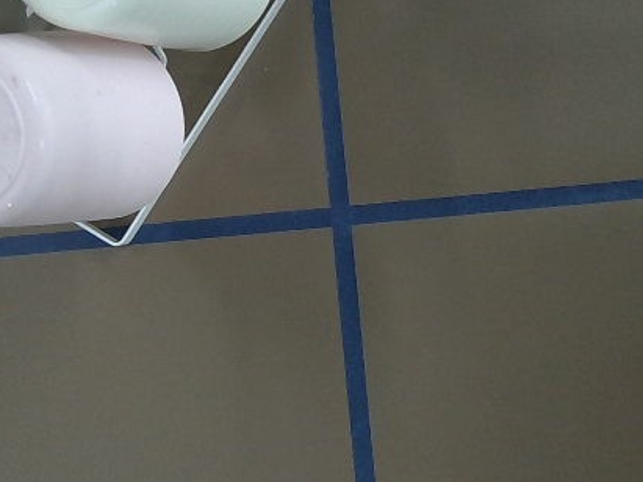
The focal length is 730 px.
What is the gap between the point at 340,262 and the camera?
1.218ft

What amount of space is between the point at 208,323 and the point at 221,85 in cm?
12.0

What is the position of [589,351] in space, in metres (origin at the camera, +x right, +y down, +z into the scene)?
(0.134, 0.055, 0.374)

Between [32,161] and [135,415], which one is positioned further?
[135,415]

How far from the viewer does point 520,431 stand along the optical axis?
1.227ft

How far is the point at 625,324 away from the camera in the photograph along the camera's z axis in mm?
374

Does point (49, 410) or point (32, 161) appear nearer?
point (32, 161)

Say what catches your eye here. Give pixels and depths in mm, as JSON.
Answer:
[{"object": "cup rack", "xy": [213, 108], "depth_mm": 365}]

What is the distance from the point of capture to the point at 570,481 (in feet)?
1.23

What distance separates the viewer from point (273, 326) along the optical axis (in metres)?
0.37

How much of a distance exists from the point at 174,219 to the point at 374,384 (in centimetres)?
13.1

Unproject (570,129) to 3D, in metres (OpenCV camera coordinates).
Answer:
(0.126, -0.057, 0.372)

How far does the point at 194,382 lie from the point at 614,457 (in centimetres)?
21.2

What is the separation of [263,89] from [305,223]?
7.2 centimetres

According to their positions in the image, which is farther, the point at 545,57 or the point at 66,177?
the point at 545,57

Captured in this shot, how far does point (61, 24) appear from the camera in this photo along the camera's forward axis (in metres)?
0.22

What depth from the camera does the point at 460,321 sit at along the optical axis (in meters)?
0.37

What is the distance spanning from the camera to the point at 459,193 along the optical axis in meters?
0.37
